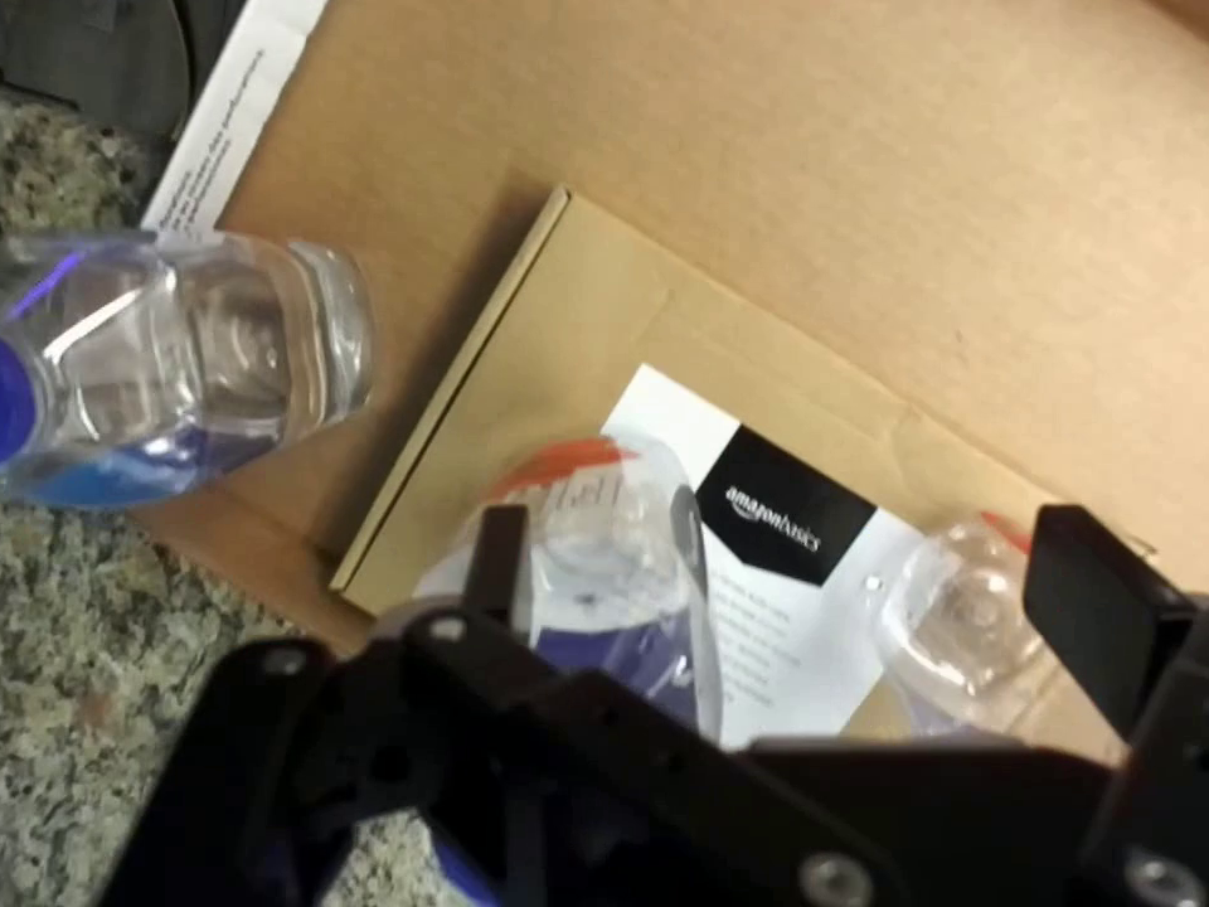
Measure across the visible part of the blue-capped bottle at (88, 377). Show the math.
Real size ~ 6.2 cm
Edge pixels: (88, 234), (88, 507)
Size in the image = 507 - 234 = 273 px
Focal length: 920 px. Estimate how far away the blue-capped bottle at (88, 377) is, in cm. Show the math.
Distance = focal length * real size / size in the image = 920 * 6.2 / 273 = 20.9 cm
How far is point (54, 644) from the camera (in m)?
0.377
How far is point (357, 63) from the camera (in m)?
0.319
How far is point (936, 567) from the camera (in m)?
0.314
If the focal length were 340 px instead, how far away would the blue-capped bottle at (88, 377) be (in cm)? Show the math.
Distance = focal length * real size / size in the image = 340 * 6.2 / 273 = 7.7 cm
